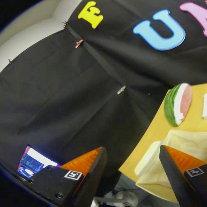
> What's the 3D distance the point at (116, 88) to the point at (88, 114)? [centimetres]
42.4 cm.
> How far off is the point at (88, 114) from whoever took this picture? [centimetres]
101.4 cm.
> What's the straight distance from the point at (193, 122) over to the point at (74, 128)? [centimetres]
92.8 cm.
